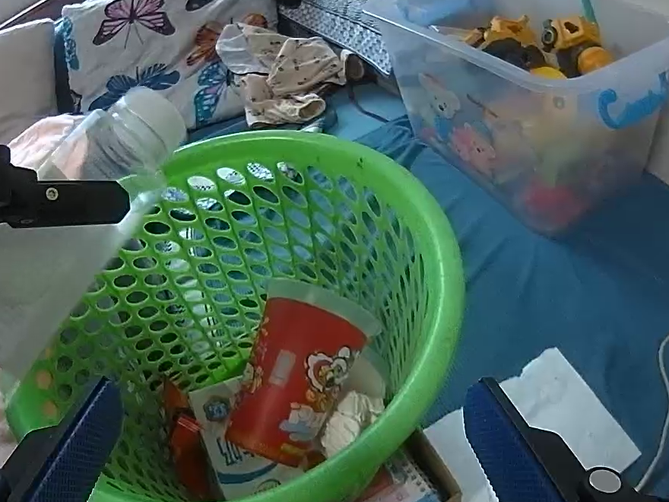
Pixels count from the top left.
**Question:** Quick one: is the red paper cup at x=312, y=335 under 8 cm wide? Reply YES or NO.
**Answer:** YES.

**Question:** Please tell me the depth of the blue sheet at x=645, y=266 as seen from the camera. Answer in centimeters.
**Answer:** 48.6 cm.

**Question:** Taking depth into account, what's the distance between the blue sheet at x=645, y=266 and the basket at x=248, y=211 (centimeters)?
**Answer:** 51.1 cm.

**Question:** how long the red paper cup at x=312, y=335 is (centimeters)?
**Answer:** 12.1 cm.

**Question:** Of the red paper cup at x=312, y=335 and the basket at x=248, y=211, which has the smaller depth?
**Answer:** The red paper cup.

